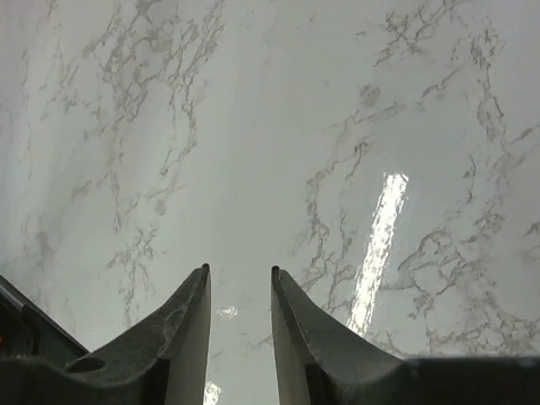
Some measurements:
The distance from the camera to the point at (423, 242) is 0.244 m.
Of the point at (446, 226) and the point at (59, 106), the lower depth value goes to the point at (446, 226).
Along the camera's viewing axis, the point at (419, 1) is 0.249 m out.
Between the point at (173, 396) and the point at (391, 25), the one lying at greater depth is the point at (391, 25).
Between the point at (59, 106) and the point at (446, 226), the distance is 0.408 m.
